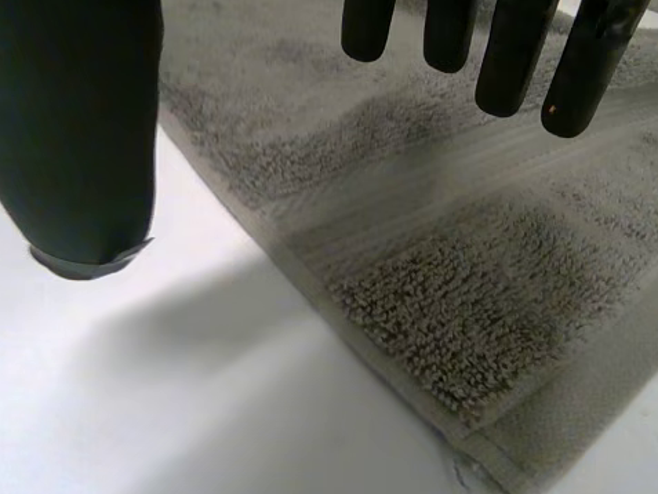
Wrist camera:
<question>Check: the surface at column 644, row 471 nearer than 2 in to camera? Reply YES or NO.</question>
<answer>NO</answer>
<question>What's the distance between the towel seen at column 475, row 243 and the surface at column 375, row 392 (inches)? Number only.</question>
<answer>2.7</answer>
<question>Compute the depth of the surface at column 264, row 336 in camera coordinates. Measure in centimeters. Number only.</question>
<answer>13.9</answer>
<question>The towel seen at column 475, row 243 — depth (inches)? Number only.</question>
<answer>7.0</answer>
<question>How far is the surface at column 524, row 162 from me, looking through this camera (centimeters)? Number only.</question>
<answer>22.5</answer>
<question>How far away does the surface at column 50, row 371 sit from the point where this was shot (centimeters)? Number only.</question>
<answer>12.6</answer>
